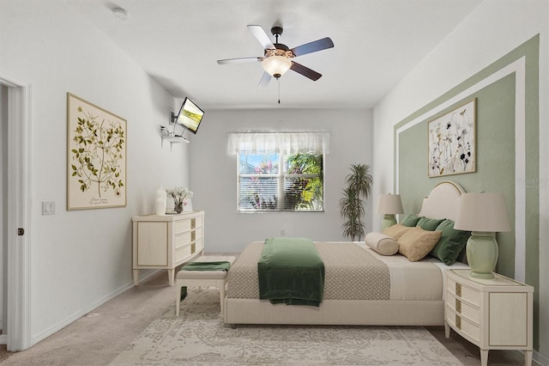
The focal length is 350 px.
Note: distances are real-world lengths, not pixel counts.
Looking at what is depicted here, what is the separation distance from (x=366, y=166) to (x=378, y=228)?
1.17 meters

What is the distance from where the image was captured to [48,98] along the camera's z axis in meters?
2.86

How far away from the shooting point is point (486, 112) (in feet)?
9.65

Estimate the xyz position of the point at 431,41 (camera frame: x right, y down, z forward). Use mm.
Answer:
(1717, -1539, 3771)

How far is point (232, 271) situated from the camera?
296 cm

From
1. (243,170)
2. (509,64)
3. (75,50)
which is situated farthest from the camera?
(243,170)

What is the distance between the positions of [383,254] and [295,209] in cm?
332

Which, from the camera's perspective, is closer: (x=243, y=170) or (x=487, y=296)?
(x=487, y=296)

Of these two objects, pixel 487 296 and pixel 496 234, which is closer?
pixel 487 296

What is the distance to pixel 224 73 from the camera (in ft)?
15.6

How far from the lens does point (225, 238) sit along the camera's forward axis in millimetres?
6719

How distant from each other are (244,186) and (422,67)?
150 inches

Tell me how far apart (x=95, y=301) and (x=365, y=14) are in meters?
3.85

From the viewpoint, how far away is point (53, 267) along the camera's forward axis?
114 inches

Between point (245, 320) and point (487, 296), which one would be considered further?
point (245, 320)

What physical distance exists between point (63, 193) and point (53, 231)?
34 centimetres

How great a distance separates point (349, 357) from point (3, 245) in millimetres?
2764

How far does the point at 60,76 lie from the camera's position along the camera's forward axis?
118 inches

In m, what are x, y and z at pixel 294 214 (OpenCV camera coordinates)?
(0.39, 0.61, 6.70)

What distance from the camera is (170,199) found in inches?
200

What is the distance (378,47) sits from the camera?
3.96 metres

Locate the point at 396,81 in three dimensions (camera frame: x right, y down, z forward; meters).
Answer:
(1.82, -1.51, 5.15)

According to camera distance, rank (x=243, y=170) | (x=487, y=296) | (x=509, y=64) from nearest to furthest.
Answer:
(x=487, y=296), (x=509, y=64), (x=243, y=170)
